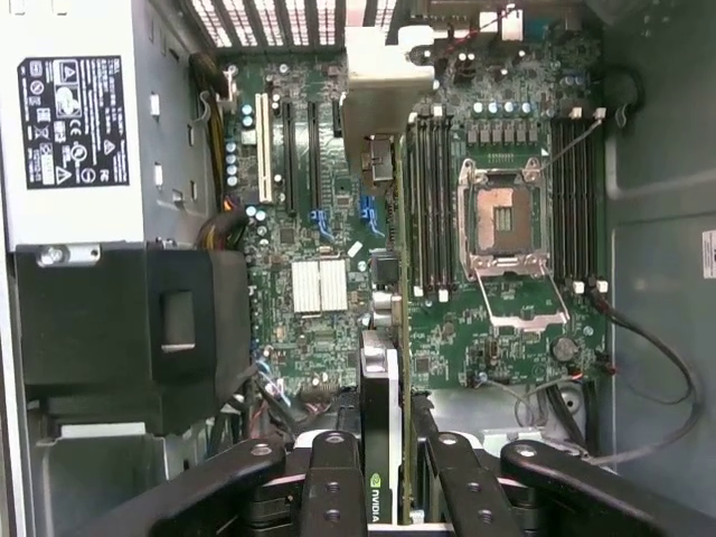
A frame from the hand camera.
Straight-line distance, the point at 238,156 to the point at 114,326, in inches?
7.5
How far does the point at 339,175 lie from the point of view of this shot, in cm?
36.6
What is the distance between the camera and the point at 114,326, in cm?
21.9
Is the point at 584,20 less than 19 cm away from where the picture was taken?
no
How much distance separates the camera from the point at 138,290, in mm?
219
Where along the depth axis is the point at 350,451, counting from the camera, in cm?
10.2
